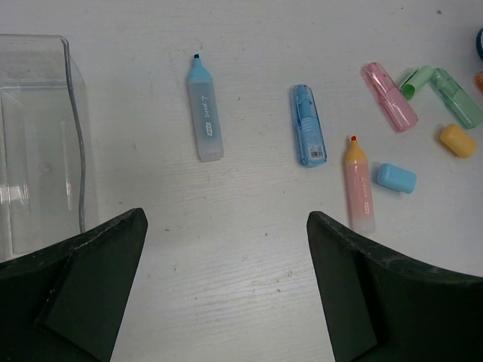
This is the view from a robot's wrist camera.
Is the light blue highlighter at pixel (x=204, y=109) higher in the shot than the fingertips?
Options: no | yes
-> yes
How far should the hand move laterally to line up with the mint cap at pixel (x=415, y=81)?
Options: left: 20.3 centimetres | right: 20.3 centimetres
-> right: 20.3 centimetres
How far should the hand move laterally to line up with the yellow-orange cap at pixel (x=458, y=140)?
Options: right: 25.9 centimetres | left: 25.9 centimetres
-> right: 25.9 centimetres
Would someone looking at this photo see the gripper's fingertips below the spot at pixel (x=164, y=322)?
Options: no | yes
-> no
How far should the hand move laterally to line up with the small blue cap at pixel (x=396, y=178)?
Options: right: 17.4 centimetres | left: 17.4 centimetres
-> right: 17.4 centimetres
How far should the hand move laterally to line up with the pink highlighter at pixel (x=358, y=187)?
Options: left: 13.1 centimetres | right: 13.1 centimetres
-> right: 13.1 centimetres
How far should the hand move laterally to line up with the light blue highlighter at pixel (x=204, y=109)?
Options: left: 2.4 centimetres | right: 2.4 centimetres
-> left: 2.4 centimetres
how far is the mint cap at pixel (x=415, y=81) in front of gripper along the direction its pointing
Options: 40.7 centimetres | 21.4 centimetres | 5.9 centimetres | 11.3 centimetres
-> 21.4 centimetres
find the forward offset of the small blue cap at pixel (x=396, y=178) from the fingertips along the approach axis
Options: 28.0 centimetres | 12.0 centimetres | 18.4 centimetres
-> 12.0 centimetres
